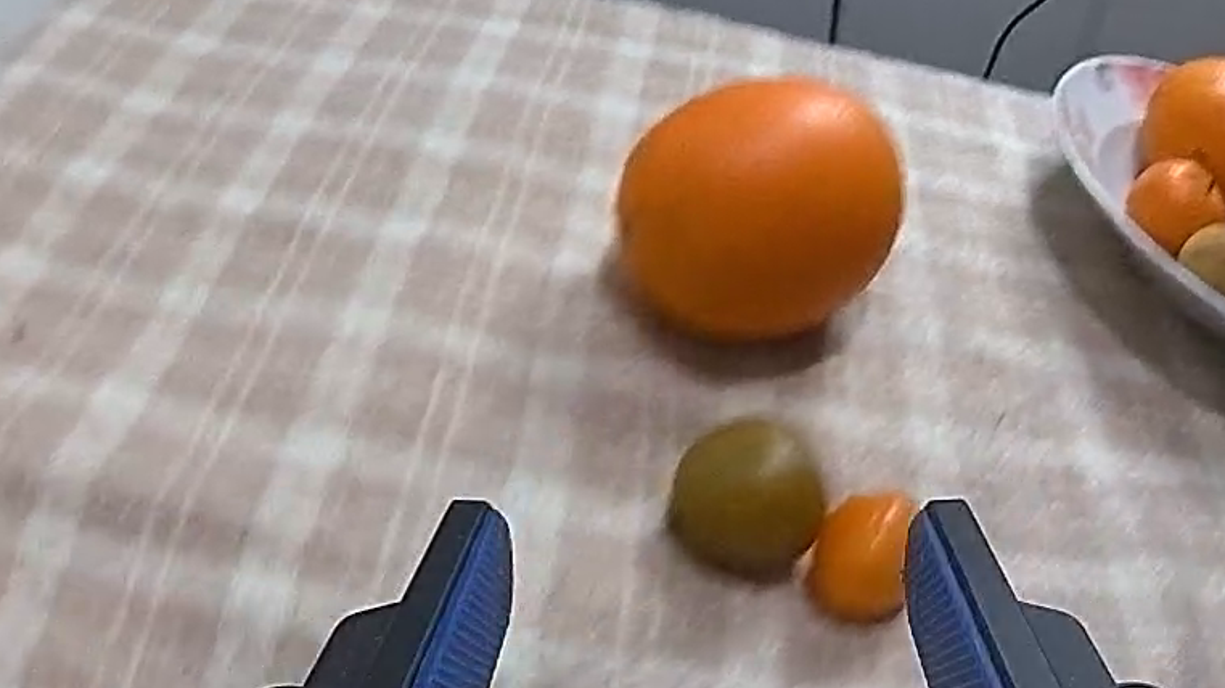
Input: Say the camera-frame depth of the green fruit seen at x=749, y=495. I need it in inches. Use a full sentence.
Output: The z-distance from the camera to the green fruit seen at x=749, y=495 is 7.6 inches.
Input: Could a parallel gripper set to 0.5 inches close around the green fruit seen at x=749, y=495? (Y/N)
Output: N
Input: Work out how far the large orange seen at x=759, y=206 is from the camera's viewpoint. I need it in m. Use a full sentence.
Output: Looking through the camera, the large orange seen at x=759, y=206 is about 0.223 meters away.
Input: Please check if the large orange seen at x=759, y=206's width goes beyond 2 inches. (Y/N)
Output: Y
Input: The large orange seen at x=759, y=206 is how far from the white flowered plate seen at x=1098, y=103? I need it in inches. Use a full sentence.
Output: The distance separating the white flowered plate seen at x=1098, y=103 and the large orange seen at x=759, y=206 is roughly 7.7 inches.
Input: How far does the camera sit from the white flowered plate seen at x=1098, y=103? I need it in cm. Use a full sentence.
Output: The distance from the camera to the white flowered plate seen at x=1098, y=103 is 35.3 centimeters.
